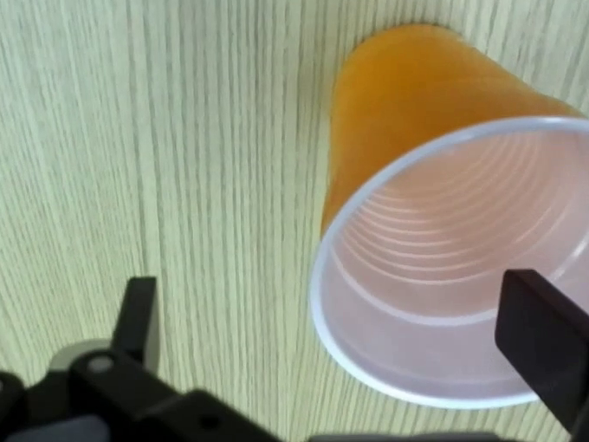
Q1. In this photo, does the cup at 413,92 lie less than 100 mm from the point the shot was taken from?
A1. No.

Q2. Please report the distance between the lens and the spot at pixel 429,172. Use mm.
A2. 247 mm.

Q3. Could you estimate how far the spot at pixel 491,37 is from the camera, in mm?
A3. 252 mm.

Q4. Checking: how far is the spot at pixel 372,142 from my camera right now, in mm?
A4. 162 mm.

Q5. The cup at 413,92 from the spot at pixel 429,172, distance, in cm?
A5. 7.7 cm.

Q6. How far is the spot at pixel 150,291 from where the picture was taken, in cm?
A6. 14.3 cm.

